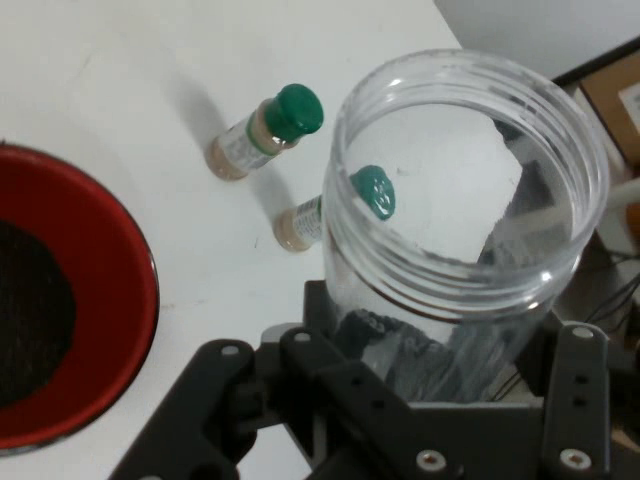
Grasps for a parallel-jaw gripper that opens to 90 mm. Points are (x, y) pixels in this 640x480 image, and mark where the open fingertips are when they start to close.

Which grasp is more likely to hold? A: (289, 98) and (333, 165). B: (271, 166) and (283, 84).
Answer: B

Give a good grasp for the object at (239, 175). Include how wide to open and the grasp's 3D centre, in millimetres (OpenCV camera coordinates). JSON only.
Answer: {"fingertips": [[253, 89], [301, 159]], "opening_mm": 59, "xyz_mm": [-30, -81, 428]}

